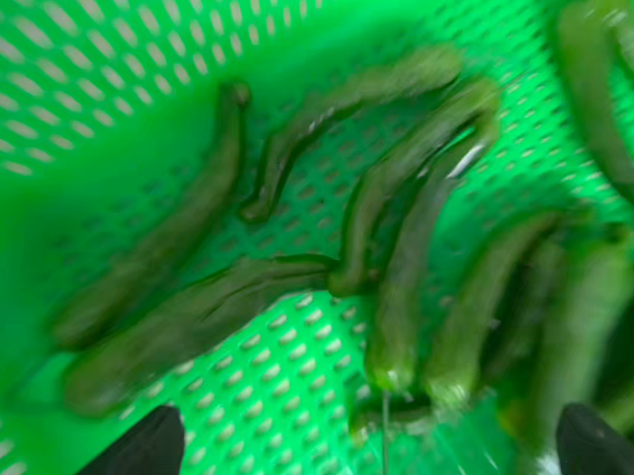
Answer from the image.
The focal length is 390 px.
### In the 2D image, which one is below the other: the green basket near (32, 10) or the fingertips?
the fingertips

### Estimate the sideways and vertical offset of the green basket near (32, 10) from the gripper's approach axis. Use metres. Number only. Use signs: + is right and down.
[-0.082, -0.084]

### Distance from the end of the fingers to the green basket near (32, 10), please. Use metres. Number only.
0.126

